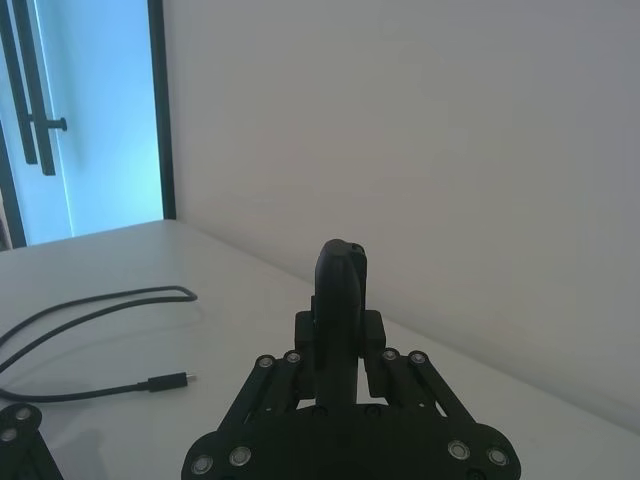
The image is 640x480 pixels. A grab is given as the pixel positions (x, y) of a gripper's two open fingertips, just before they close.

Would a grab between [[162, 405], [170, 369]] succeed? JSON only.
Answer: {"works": true}

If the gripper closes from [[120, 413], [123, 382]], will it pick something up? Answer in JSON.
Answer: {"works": false, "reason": "slips"}

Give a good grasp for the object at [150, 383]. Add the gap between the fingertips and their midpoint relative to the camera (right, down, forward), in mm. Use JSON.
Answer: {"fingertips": [[158, 366], [168, 408]], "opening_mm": 52, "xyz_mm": [-124, 114, 305]}

